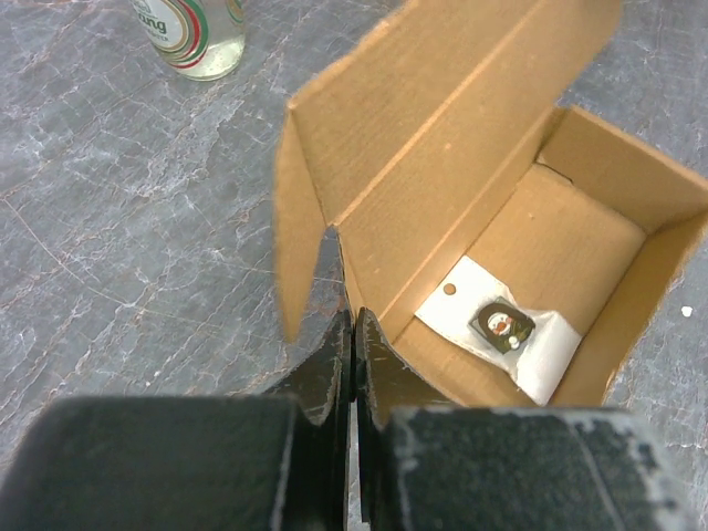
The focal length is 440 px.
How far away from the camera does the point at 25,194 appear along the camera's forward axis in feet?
0.908

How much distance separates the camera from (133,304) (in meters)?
0.255

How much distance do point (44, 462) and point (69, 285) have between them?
27.3 centimetres

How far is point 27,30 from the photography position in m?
0.321

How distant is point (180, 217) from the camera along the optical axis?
0.903 ft

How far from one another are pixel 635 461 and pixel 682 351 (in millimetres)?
289

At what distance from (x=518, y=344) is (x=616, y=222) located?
0.111 meters

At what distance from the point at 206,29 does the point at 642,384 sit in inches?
13.37

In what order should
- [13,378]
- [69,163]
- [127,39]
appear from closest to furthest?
1. [13,378]
2. [69,163]
3. [127,39]

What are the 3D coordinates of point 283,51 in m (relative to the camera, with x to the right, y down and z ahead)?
(-0.058, -0.162, 0.324)

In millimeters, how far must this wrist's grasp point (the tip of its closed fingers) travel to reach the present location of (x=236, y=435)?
116

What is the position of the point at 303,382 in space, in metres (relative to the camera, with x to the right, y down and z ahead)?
(-0.011, 0.023, 0.087)

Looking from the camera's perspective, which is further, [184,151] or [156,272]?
[184,151]

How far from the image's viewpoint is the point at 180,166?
288 mm

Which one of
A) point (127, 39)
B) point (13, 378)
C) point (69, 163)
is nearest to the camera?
point (13, 378)

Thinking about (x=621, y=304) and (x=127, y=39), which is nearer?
(x=621, y=304)

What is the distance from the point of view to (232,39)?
29.2 cm

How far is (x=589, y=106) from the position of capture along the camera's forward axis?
317mm

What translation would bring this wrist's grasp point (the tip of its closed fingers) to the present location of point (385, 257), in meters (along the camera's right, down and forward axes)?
(0.012, -0.023, 0.023)

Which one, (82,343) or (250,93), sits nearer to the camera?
(82,343)

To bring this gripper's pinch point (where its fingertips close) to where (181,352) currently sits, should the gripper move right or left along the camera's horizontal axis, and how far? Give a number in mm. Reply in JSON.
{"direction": "left", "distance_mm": 100}

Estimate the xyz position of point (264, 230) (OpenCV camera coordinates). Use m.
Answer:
(-0.061, -0.023, 0.275)

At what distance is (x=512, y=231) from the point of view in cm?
27.8

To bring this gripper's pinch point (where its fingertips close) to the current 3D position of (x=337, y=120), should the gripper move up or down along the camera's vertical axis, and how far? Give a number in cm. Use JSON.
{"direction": "up", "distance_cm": 5.5}

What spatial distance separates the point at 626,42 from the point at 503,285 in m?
0.240

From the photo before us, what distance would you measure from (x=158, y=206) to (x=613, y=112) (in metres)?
0.327

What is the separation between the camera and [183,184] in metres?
0.283
